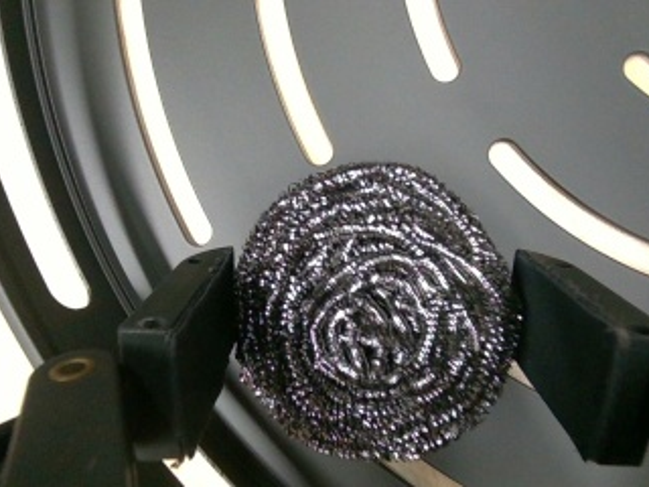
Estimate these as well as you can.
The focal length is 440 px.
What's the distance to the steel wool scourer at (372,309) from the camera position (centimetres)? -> 7.2 centimetres.
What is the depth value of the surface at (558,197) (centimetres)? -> That's 11.6 centimetres.
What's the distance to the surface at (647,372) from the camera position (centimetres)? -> It's about 6.1 centimetres away.
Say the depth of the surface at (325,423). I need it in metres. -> Close to 0.074 metres.
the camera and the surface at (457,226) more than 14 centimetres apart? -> Nope
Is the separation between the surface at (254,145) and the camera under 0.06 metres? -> Nope
